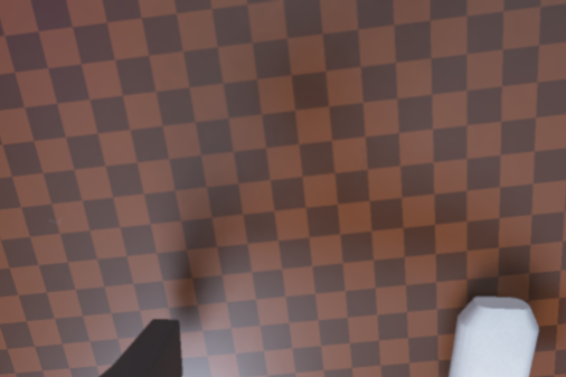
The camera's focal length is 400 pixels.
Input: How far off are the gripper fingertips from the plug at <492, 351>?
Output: Around 31mm.
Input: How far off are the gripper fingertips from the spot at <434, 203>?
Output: Around 43mm.
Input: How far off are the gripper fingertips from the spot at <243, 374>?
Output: Around 43mm.
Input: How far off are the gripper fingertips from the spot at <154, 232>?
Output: Around 70mm.
